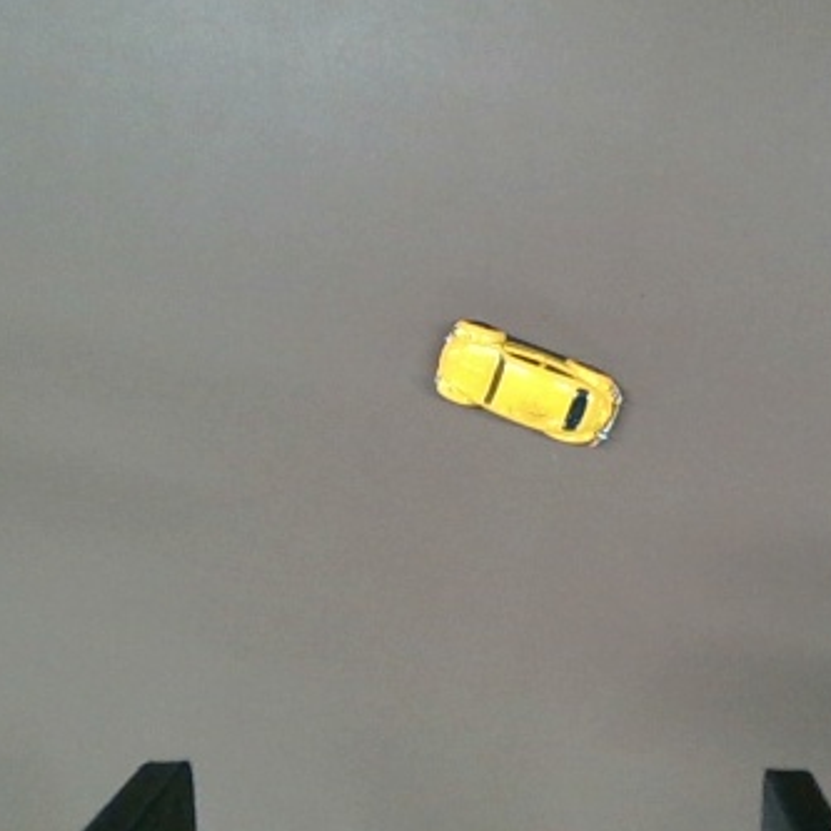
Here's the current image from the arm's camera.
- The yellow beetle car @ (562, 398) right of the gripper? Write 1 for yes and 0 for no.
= 1
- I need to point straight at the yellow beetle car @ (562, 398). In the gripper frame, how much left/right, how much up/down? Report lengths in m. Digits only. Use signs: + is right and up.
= (0.022, 0.037)
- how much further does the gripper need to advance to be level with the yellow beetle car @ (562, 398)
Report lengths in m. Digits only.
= 0.399
